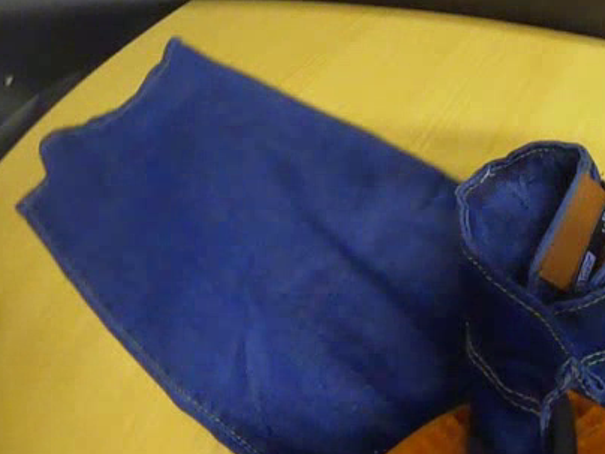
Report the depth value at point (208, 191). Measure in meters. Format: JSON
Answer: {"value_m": 0.278}
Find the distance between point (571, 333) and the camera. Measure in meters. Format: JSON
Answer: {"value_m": 0.129}
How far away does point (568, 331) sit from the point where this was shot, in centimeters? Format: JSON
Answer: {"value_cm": 12.9}
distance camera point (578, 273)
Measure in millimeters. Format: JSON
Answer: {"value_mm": 149}
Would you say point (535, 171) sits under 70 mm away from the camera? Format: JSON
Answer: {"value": false}
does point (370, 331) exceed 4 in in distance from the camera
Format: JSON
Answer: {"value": true}
